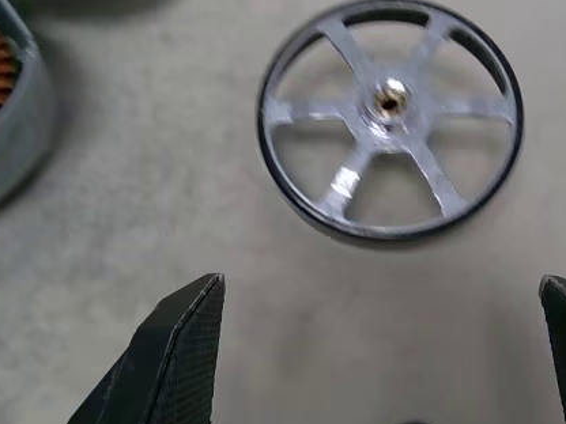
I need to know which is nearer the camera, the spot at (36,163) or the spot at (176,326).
the spot at (176,326)
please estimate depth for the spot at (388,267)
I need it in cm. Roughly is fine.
approx. 15 centimetres
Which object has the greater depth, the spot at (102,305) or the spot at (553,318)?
the spot at (102,305)
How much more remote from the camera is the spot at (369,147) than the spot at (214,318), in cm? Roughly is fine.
approx. 6 centimetres
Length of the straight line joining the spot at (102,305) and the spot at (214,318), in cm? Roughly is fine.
approx. 6 centimetres
